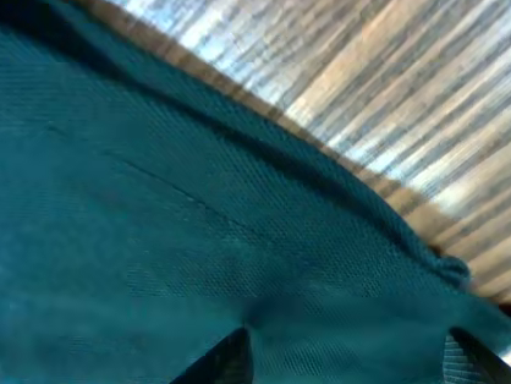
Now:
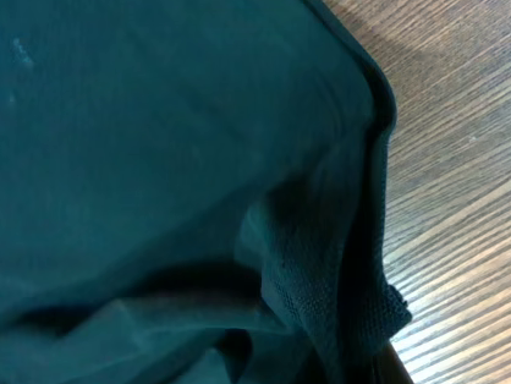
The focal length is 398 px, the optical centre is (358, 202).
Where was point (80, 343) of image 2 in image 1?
out of view
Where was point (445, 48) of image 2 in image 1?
out of view
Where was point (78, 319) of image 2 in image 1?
out of view
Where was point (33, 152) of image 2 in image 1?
out of view
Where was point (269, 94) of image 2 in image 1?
out of view
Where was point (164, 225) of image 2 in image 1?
out of view
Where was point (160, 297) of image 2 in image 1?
out of view
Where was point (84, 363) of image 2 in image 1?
out of view
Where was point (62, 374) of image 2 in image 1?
out of view
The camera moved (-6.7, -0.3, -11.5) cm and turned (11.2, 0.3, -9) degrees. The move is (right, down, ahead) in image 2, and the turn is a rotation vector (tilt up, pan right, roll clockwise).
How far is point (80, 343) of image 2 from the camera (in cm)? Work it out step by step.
Match in image 1: out of view, so can't triangulate
Depth ~ 22.1 cm
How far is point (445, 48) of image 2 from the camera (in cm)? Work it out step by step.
Match in image 1: out of view, so can't triangulate
Depth ~ 16.0 cm
